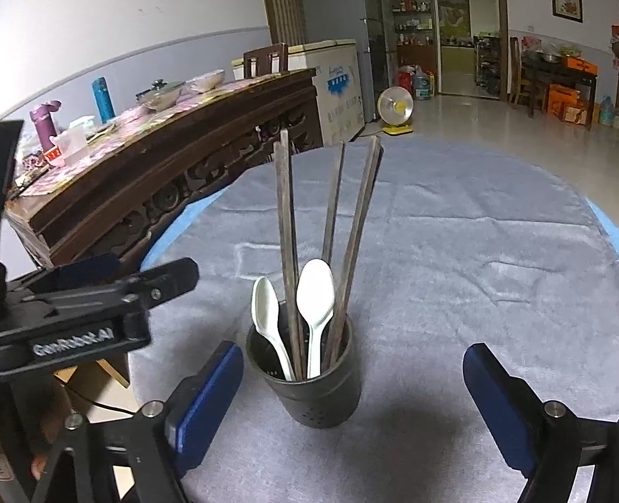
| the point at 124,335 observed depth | 10 centimetres |
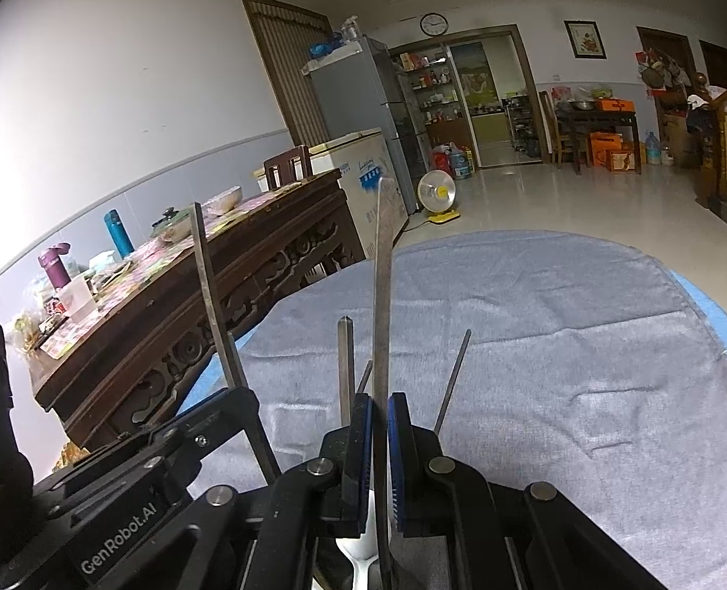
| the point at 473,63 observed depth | 362 centimetres |
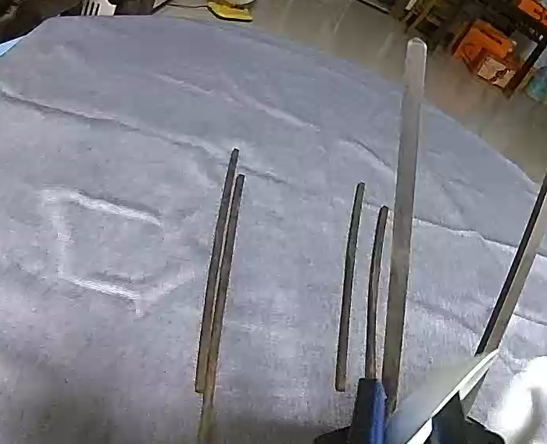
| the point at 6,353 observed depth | 23 centimetres |
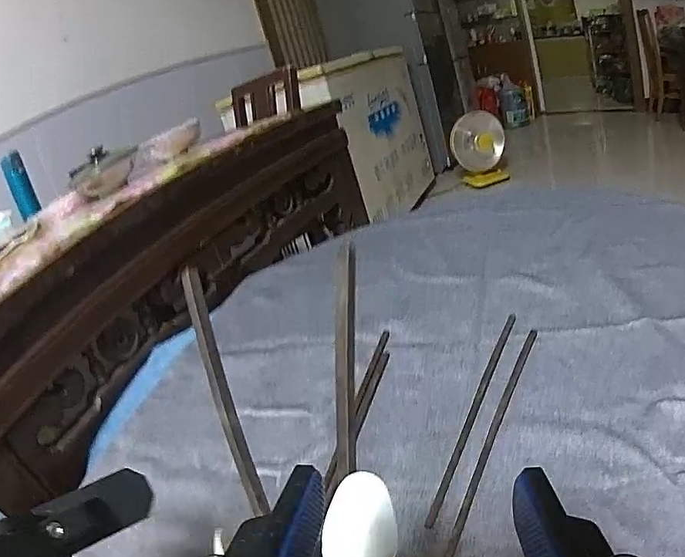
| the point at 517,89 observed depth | 373 centimetres |
